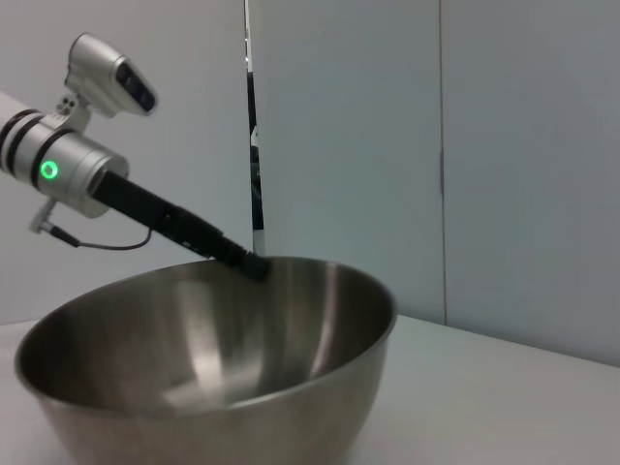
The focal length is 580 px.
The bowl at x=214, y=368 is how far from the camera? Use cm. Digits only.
48

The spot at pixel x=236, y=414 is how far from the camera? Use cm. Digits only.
26

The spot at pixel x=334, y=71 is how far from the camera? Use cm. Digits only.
80

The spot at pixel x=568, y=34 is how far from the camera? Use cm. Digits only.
54

